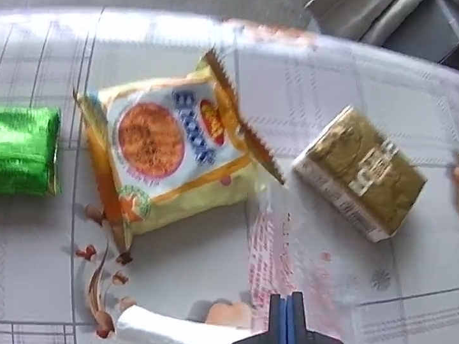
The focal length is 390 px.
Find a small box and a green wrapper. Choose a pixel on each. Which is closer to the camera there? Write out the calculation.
Small box: pixel (350, 162), depth: about 24.4 cm
Green wrapper: pixel (0, 148), depth: about 17.2 cm
Compare the depths: 17.2 < 24.4
Closer: green wrapper
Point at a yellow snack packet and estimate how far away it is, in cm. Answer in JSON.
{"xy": [174, 148], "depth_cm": 21.1}
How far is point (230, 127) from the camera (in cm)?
22.7
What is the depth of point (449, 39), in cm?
56.2
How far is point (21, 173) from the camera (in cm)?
17.7
